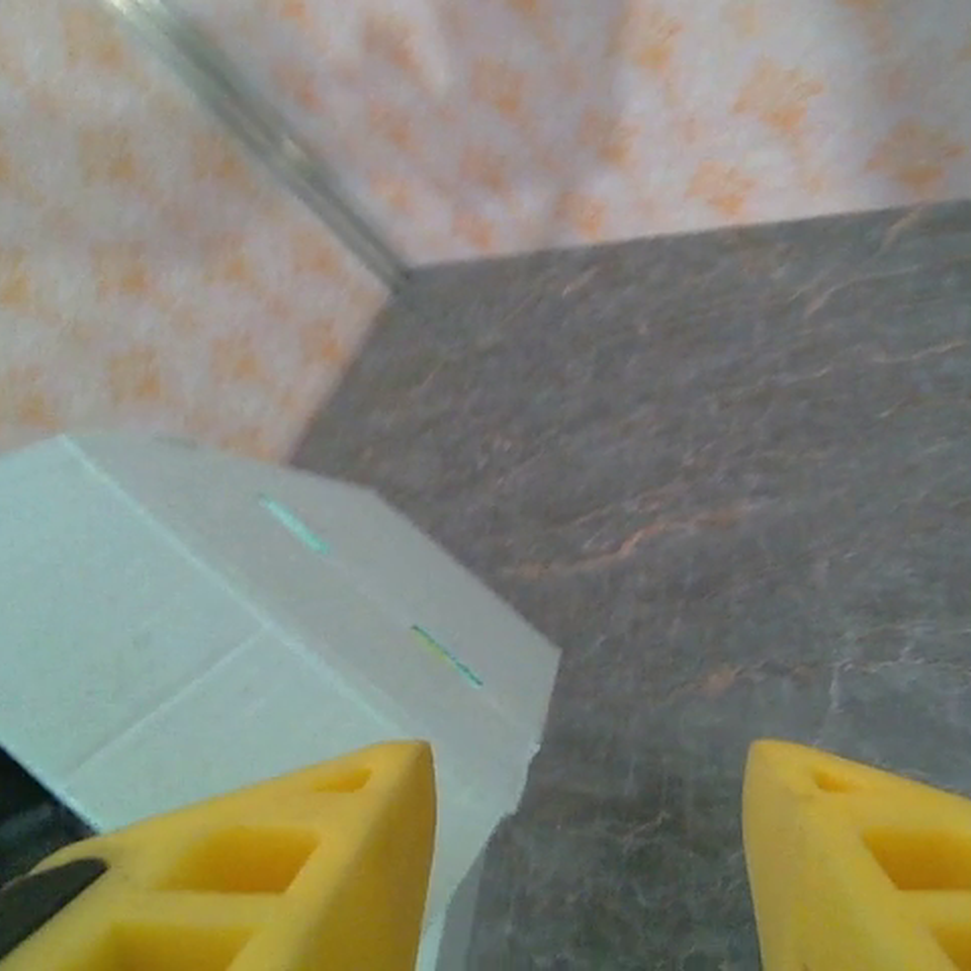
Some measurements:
[INFO] approach-axis distance from the fingertips to the box located at (179, 622): 36 millimetres.
[INFO] the box located at (179, 622) lateral side relative to the gripper: Left.
